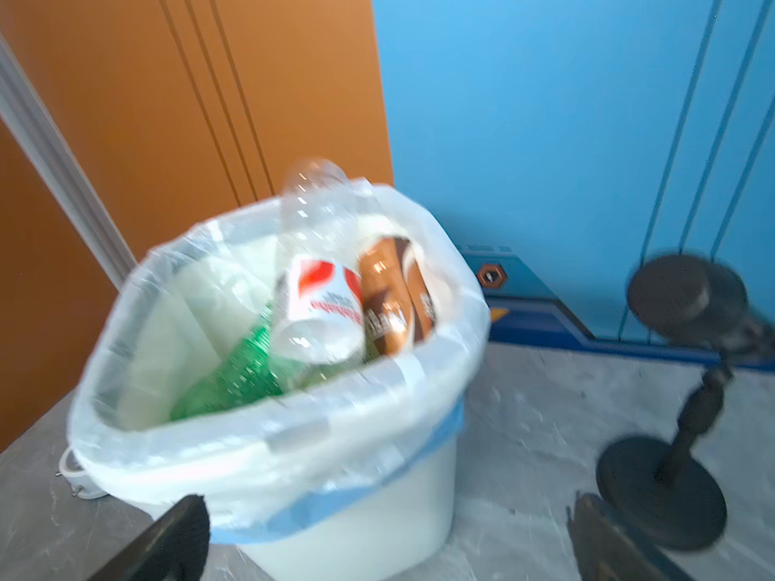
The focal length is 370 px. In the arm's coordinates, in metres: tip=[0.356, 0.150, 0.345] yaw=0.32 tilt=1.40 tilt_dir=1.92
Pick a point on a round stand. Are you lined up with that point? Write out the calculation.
Round stand: pixel (681, 511)
Where the gripper would land if it went straight down: below the image
Gap right in the image ≈ 0.250 m
Gap up in the image ≈ 0.131 m
Image right, in the arm's axes = (cos(yaw), sin(yaw)) = (cos(0.32), sin(0.32)) = (0.949, 0.315)
Image up, in the arm's axes = (-sin(yaw), cos(yaw)) = (-0.315, 0.949)
Move = gap right × image right + gap up × image up = 0.250 × (0.949, 0.315) + 0.131 × (-0.315, 0.949) = (0.196, 0.203) m
Goal = tip + move = (0.356, 0.150) + (0.196, 0.203) = (0.552, 0.353) m
Distance to move = √(0.196² + 0.203²) = 0.282 m
Lined up (within 0.02 m)? 0.282 ≥ 0.02, so no
